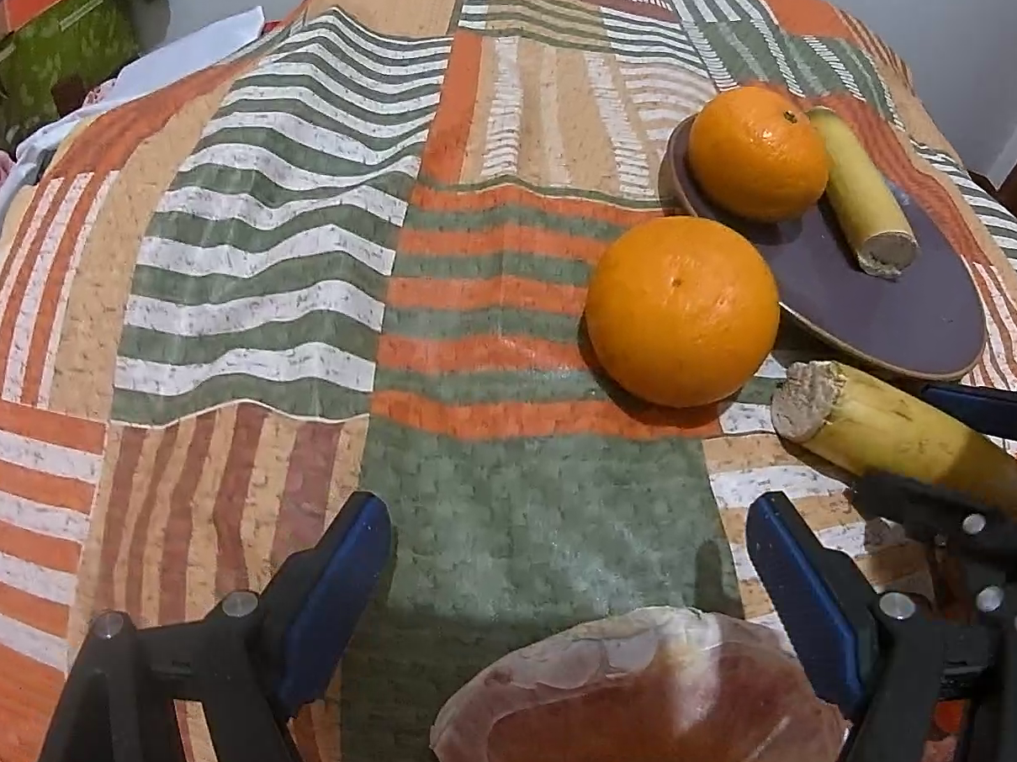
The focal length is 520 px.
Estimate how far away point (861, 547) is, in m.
0.149
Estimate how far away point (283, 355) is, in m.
0.150
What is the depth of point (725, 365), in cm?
14.9
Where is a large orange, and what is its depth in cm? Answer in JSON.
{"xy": [683, 298], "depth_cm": 14.7}
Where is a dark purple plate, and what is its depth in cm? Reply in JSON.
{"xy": [916, 324], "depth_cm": 22.0}
